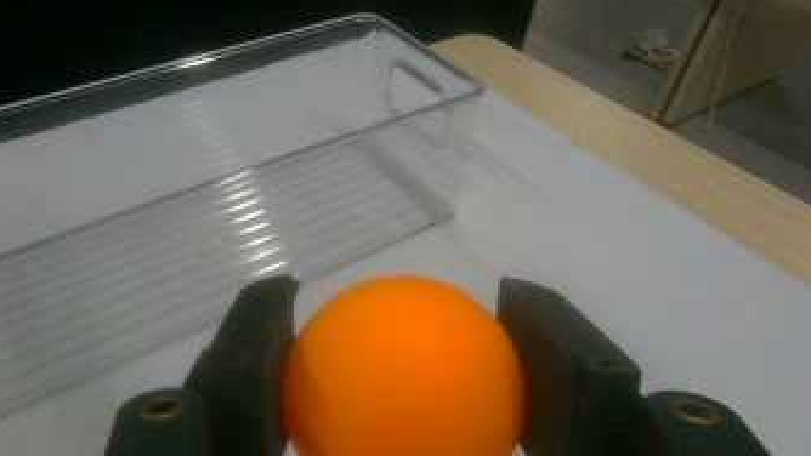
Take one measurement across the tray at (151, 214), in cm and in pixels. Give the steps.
Physical size ≈ 12.1 cm
Edges: (120, 77), (186, 334)
Size in the image = √((186 - 120)² + (334 - 77)²) = 265 px
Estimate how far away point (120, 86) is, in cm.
24.0
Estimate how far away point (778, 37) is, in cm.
155.1
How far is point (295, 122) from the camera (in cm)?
30.6
